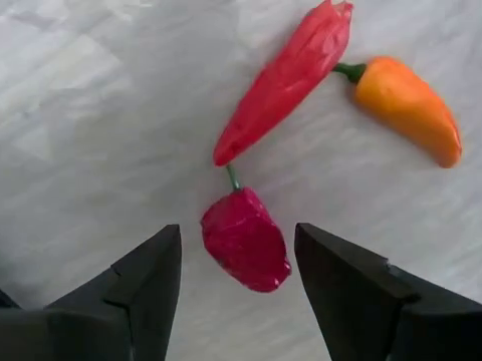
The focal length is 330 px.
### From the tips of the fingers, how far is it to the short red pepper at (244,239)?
9 millimeters away.

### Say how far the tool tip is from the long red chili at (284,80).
Roughly 53 millimeters.

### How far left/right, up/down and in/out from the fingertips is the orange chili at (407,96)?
48 millimeters to the right, 47 millimeters up and 0 millimeters forward in the gripper frame.

